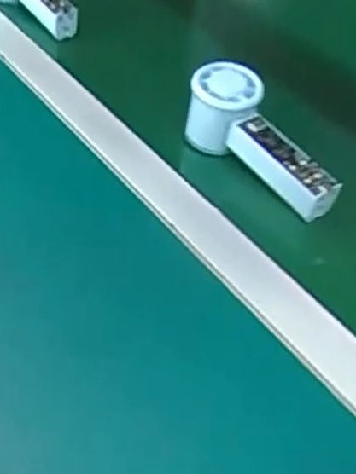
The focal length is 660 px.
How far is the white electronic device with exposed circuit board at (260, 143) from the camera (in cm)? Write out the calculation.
Opposite edges: (190, 86), (342, 186)
Real size ≈ 14.4 cm
Size in pixels = √((342 − 190)² + (186 − 86)²) = 182 px
Distance = focal length × real size ÷ size in pixels = 660 × 14.4 ÷ 182 = 52.2 cm
